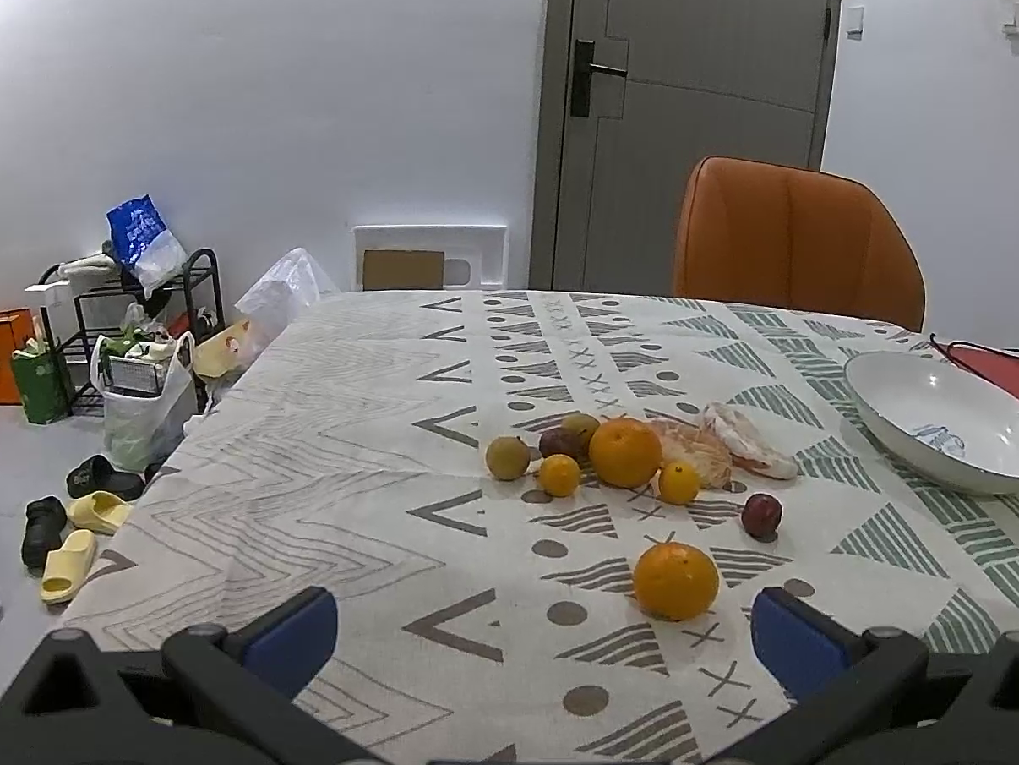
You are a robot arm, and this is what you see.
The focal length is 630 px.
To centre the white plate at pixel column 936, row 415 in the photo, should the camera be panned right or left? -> right
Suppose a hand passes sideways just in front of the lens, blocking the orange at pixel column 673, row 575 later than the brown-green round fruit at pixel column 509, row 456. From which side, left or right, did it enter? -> left
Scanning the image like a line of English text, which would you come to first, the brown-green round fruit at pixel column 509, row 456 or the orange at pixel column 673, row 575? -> the brown-green round fruit
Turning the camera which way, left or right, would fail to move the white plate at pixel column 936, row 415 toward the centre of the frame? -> left
